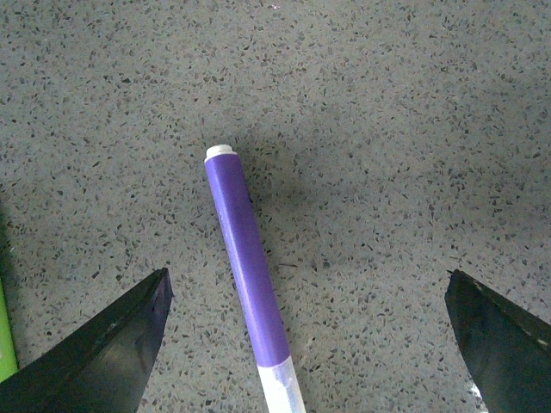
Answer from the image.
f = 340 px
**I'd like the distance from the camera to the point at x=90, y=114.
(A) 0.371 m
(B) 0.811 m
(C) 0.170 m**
C

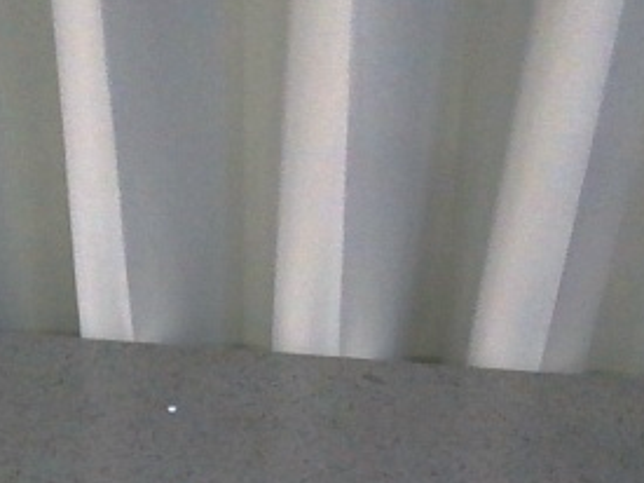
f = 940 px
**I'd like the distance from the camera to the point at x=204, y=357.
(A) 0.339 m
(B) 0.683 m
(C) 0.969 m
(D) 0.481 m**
B

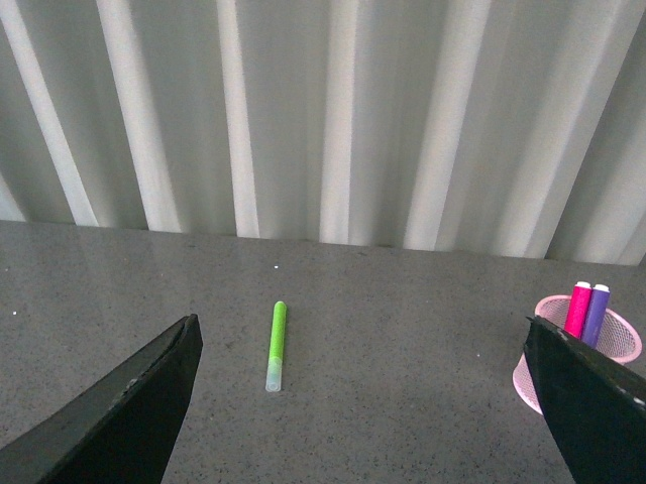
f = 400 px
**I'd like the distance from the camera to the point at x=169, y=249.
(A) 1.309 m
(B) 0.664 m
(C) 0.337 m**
B

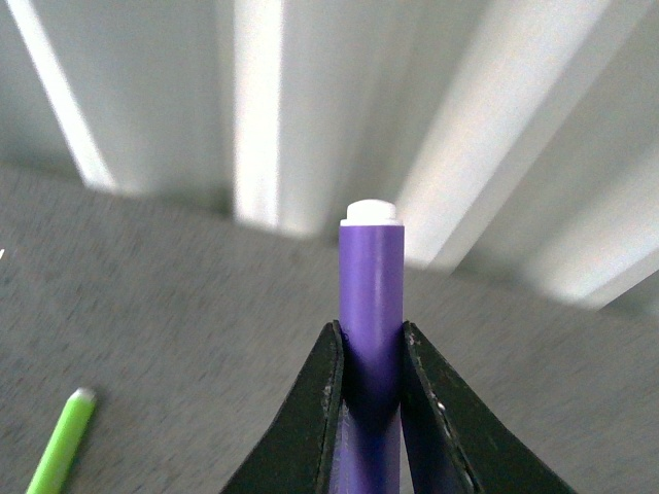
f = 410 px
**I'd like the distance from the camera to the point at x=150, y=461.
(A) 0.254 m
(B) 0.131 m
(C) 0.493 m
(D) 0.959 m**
A

